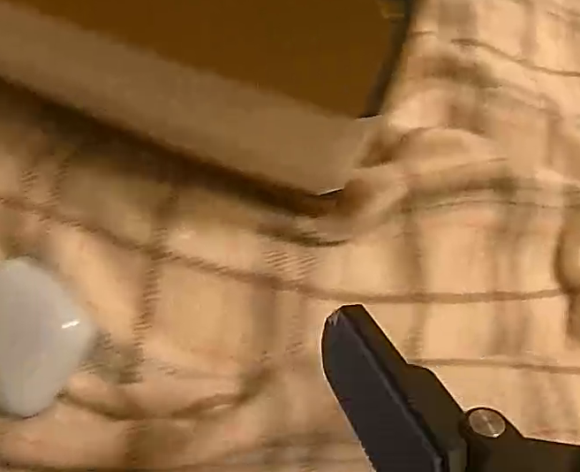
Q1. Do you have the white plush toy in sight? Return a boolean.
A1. False

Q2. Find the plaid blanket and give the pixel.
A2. (x=523, y=270)

